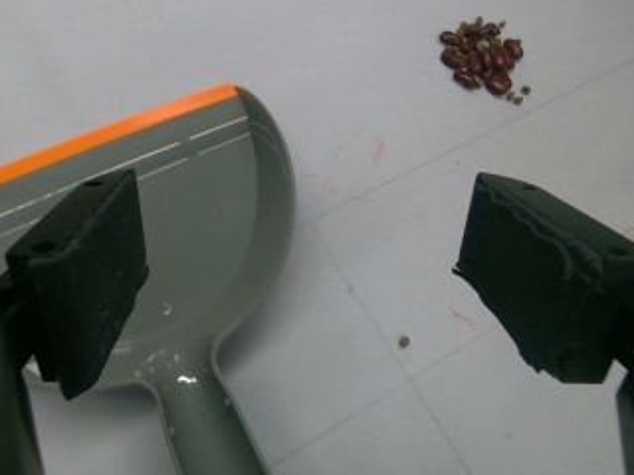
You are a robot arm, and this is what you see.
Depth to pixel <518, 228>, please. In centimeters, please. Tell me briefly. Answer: The estimated depth of pixel <518, 228> from the camera is 9.0 centimetres.
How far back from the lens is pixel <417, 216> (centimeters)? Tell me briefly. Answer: Pixel <417, 216> lies at roughly 23.5 centimetres from the camera.
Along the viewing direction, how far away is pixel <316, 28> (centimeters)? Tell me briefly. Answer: Relative to the camera, pixel <316, 28> sits at a depth of 28.4 centimetres.
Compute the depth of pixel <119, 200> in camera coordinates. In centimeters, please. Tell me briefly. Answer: The z-distance from the camera to pixel <119, 200> is 8.9 centimetres.
